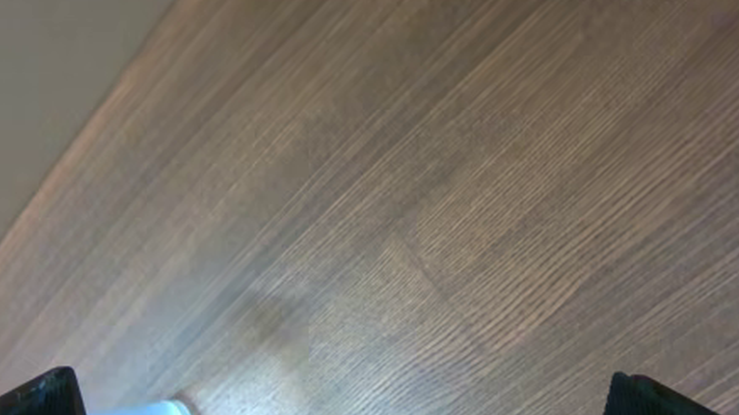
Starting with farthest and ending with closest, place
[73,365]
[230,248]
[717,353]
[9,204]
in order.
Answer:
[9,204] > [73,365] > [230,248] > [717,353]

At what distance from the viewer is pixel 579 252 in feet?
1.03

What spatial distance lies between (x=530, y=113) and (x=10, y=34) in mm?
387

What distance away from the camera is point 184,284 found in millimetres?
428

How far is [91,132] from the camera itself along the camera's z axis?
49.2cm

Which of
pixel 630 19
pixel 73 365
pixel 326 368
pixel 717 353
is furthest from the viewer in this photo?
pixel 73 365

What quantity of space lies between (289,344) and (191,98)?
0.22 meters

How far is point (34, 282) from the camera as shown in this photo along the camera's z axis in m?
0.50

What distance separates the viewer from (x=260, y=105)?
416 millimetres

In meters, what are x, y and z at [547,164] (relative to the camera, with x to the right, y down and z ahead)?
(0.105, -0.026, 0.325)

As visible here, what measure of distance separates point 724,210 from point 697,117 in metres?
0.05

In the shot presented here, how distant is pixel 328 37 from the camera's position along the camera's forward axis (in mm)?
398

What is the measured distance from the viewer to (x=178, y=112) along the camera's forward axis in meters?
0.45

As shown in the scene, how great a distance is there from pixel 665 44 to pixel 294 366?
1.003ft

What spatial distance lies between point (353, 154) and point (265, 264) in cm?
10.3

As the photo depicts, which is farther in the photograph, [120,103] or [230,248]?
[120,103]

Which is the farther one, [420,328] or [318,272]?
[318,272]

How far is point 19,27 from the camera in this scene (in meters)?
0.41

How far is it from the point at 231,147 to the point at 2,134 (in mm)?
212

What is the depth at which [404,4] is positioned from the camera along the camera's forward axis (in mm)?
375

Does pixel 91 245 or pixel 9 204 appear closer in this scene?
pixel 91 245

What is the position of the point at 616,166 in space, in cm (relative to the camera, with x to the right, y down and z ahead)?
(13.9, -2.3, 31.0)

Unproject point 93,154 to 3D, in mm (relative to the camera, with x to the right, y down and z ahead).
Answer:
(-250, -48, 487)
